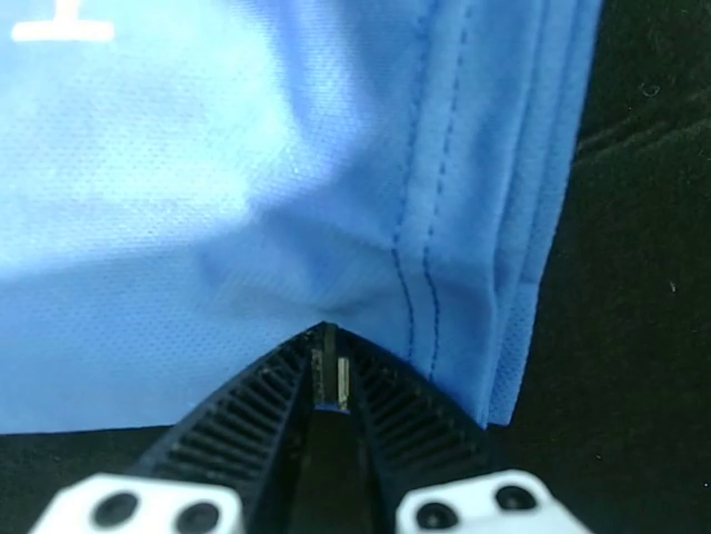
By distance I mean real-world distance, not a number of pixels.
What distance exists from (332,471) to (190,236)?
0.402ft

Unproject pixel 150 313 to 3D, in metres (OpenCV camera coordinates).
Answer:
(-0.067, 0.014, 0.156)

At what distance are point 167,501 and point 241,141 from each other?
0.351 ft

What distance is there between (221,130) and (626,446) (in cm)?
20.8

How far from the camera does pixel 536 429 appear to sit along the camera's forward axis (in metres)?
0.214

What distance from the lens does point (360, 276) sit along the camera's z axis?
0.164m

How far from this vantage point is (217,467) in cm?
8.6

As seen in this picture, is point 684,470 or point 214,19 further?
point 684,470

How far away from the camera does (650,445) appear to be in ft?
0.721

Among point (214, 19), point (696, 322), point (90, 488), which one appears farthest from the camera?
point (696, 322)

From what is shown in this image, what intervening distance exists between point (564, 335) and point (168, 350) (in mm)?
151

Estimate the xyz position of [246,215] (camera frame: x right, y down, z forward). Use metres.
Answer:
(-0.037, -0.016, 0.154)

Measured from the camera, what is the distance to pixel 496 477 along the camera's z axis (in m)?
0.081

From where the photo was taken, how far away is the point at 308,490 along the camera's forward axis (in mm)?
216

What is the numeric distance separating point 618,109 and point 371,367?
0.135m

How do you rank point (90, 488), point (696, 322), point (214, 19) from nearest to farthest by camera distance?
point (90, 488) < point (214, 19) < point (696, 322)

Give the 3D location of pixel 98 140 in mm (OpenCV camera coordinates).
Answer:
(-78, -37, 146)

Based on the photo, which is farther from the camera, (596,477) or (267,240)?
(596,477)

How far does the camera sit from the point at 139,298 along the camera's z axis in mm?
154

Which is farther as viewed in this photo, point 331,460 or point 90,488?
point 331,460

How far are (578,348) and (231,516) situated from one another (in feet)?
0.564

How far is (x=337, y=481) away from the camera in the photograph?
0.714ft

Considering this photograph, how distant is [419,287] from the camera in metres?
0.173
